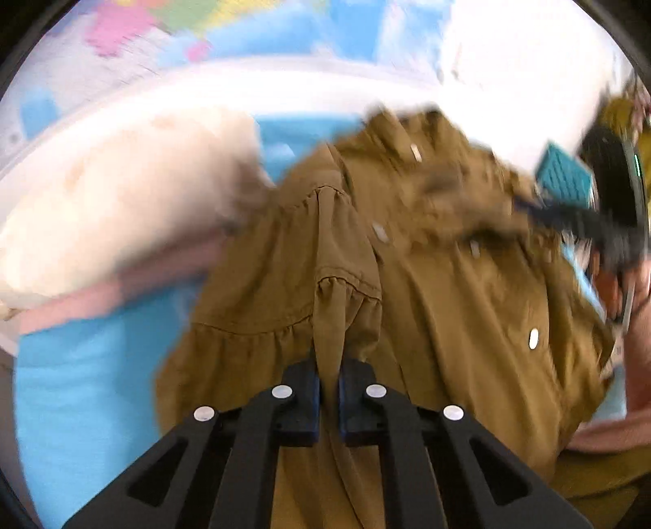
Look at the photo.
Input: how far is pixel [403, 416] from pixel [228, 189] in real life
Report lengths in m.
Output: Close to 0.202 metres.
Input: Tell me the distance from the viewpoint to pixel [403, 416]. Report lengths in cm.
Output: It's 6.5 centimetres away.
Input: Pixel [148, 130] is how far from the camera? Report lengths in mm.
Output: Around 163 millimetres.
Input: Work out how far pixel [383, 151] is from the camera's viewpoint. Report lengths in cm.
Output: 31.7 centimetres, roughly.
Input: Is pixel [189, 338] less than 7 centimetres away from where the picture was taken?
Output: No
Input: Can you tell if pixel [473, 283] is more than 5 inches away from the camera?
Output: Yes
